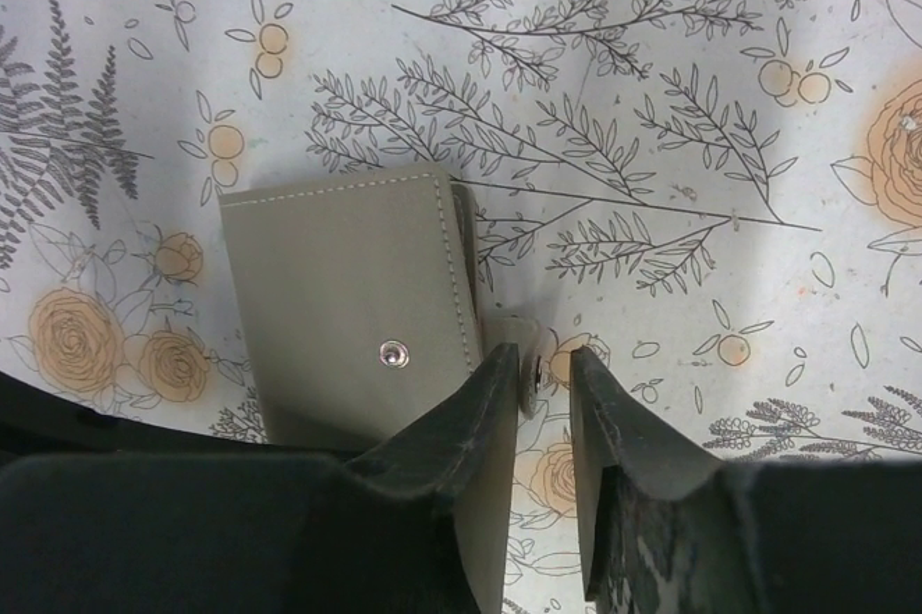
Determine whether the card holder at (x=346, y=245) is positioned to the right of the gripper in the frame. no
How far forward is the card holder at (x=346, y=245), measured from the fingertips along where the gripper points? around 3.2 cm
